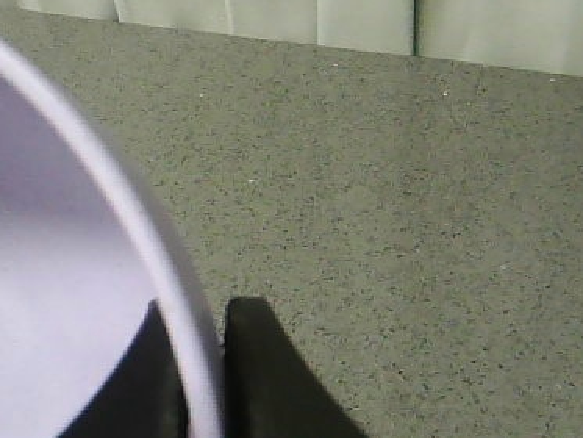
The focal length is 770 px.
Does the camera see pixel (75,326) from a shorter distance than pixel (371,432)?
Yes.
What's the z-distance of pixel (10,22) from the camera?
84.3cm.
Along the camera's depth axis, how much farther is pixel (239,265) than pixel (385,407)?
8.4cm.
